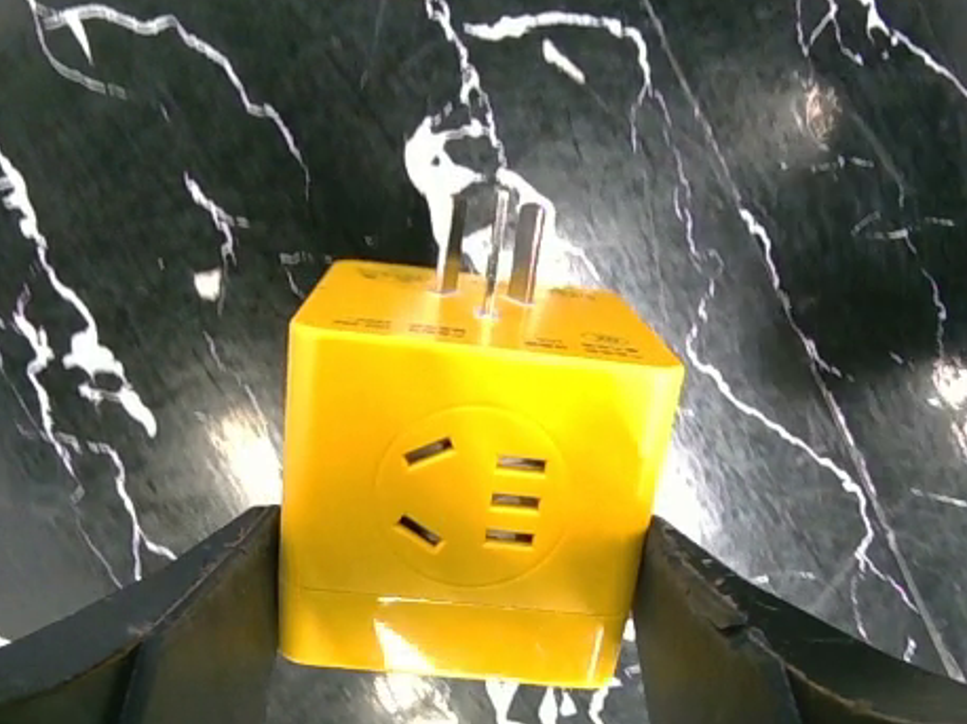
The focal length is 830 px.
true width of the yellow block:
6 cm.
camera range to the yellow block:
13 cm.
